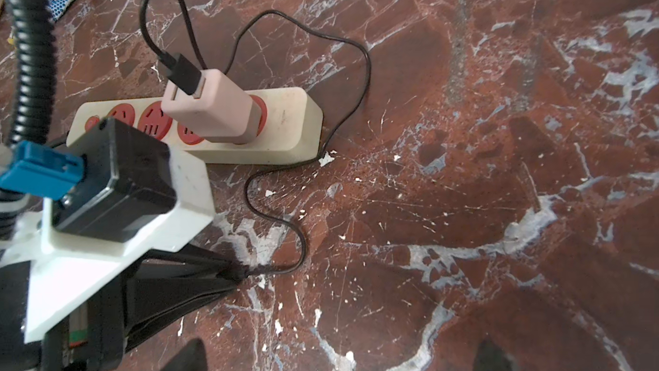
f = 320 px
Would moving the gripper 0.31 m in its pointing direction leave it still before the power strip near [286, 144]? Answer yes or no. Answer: no
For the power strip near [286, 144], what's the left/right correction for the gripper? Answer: 0.037 m left
